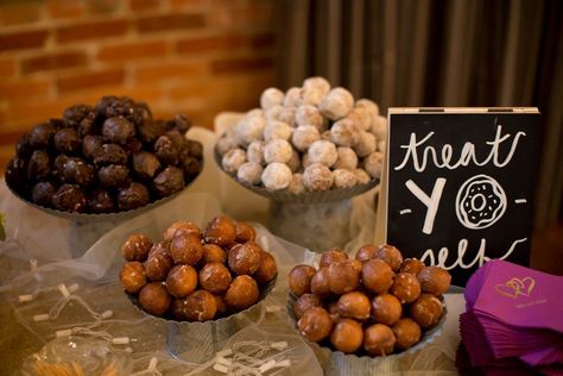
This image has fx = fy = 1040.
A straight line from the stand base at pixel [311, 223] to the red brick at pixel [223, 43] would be three feet long.
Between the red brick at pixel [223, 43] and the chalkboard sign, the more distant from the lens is the red brick.
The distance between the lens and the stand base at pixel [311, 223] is five feet.
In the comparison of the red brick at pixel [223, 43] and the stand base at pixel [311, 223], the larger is the red brick.
